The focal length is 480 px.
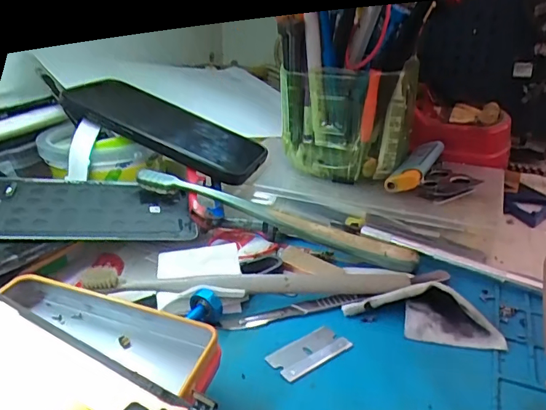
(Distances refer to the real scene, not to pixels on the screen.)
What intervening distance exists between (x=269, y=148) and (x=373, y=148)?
9.2cm

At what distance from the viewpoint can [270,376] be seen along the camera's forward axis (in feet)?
0.687

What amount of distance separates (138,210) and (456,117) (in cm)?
26.4

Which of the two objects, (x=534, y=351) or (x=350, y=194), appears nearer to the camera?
(x=534, y=351)

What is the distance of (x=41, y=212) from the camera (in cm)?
27.3

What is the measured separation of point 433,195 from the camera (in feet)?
1.036

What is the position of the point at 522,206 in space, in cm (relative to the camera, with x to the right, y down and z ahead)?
(19.0, 0.1, 36.2)

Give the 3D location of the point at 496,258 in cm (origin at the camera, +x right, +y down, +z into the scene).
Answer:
(14.1, 3.4, 30.0)

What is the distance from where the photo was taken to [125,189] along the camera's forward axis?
0.311 metres

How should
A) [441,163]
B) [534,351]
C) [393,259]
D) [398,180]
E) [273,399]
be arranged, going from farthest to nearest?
[441,163] > [398,180] > [393,259] > [534,351] > [273,399]

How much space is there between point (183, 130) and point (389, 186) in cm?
15.1

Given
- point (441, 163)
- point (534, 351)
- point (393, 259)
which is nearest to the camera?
point (534, 351)

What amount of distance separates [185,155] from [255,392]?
0.171 meters

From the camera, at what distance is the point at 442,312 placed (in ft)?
0.791

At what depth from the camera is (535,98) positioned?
429 millimetres

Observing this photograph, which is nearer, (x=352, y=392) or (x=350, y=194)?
(x=352, y=392)

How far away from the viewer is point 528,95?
42.5 centimetres

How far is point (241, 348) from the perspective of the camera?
223 mm

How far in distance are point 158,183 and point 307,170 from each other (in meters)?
0.110

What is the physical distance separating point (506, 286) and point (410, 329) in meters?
0.075

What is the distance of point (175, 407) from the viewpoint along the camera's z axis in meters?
0.154

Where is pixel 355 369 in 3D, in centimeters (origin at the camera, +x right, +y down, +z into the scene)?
(3.7, 7.4, 21.5)

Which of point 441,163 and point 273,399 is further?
point 441,163
